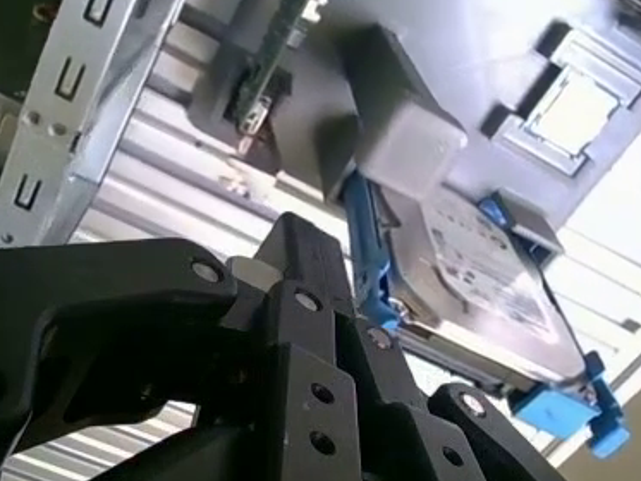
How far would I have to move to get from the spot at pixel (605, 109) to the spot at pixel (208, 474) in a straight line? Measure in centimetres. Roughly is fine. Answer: Around 33 centimetres.
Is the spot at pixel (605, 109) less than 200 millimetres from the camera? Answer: nope
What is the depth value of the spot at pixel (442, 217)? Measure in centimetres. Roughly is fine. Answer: I'd estimate 34 centimetres.
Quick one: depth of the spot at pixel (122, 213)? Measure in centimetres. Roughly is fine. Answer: Approximately 39 centimetres.
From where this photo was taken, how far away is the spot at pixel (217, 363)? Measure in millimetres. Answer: 110 millimetres from the camera.
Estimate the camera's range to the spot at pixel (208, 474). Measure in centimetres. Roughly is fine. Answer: Around 8 centimetres.
